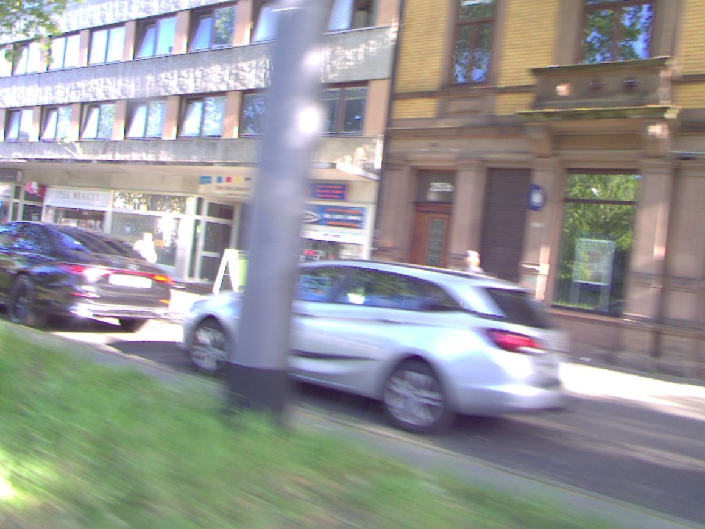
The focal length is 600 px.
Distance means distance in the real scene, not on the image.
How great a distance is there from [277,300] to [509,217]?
10.2 m

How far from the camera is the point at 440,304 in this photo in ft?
18.2

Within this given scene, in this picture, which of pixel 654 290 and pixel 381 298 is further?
pixel 654 290

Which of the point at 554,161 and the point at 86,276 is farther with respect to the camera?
the point at 554,161

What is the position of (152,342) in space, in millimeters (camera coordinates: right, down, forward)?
(-2922, 1107, 9099)

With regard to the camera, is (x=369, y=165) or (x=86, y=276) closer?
(x=86, y=276)

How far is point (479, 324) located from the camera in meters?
5.22

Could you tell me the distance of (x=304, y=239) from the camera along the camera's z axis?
4549mm

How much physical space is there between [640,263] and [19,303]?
10614 mm

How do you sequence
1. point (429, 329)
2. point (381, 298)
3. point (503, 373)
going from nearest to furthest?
point (503, 373)
point (429, 329)
point (381, 298)

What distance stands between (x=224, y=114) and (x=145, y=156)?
384 centimetres

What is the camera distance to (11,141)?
2736 cm

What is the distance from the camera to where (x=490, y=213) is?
1395 centimetres

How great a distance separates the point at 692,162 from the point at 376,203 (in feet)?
24.0

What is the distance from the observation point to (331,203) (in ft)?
53.7

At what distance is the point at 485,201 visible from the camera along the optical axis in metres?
14.0

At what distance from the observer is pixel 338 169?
14.2 metres

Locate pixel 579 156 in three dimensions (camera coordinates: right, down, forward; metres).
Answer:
(4.77, -2.19, 12.30)

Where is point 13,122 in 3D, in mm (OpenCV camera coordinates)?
(-14624, -5922, 27461)

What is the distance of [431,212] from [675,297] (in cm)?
622

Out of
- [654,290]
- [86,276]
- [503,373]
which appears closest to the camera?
[503,373]

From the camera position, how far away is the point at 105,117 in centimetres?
2314

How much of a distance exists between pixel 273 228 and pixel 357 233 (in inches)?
445
